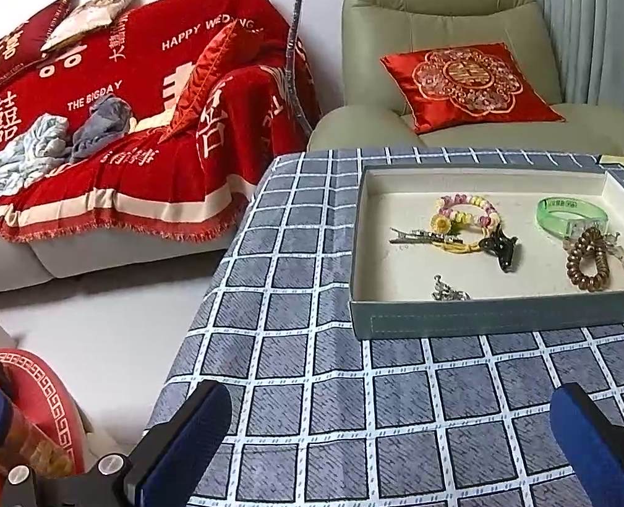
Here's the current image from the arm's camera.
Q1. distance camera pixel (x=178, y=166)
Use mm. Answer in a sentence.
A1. In camera coordinates, pixel (x=178, y=166) has a depth of 968 millimetres.

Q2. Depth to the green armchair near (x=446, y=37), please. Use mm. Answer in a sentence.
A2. The green armchair near (x=446, y=37) is at a depth of 1076 millimetres.

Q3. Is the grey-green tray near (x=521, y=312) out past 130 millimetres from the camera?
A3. Yes.

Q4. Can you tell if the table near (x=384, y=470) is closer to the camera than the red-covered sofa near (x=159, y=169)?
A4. Yes.

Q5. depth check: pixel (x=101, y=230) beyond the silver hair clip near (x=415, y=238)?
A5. Yes.

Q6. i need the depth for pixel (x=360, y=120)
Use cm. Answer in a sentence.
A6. The estimated depth of pixel (x=360, y=120) from the camera is 84.0 centimetres.

